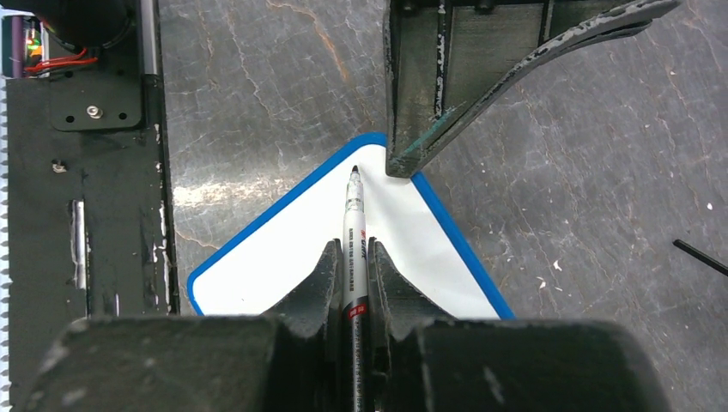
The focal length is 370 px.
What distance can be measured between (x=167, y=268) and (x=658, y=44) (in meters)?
0.578

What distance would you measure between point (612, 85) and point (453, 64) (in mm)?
361

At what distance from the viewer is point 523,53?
0.476ft

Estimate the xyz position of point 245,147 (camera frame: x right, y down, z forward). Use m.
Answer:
(-0.105, -0.054, 0.336)

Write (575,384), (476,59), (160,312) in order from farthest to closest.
1. (160,312)
2. (476,59)
3. (575,384)

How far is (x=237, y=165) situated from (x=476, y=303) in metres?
0.239

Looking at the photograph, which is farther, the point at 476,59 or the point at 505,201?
the point at 505,201

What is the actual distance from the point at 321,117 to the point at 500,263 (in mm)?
221

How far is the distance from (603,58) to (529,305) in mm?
292

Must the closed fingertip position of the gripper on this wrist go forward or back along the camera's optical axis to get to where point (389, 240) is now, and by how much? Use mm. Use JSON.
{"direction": "forward", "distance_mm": 49}

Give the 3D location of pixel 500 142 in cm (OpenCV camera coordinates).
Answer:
(14.1, -6.7, 37.8)

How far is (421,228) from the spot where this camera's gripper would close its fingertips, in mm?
51

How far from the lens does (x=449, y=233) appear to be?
18.4cm

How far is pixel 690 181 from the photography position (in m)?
0.408

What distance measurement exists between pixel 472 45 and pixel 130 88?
298 millimetres

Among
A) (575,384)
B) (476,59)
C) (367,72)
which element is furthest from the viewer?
(367,72)

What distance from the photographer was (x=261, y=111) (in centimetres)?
34.3

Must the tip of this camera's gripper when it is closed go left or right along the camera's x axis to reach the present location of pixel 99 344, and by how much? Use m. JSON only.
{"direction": "left", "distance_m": 0.022}

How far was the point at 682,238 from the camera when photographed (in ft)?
1.294

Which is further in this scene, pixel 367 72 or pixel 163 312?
pixel 367 72

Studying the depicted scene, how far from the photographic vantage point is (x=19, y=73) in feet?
1.025

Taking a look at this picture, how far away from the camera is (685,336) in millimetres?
377

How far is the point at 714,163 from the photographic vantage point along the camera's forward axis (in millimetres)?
417

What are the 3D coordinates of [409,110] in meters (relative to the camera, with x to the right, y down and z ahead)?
(0.022, -0.044, 0.167)

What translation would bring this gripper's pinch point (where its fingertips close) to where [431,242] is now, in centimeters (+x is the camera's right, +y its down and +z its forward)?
(3.7, 0.1, 3.9)

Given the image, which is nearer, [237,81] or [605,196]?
[237,81]

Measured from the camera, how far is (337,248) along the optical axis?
12.7cm
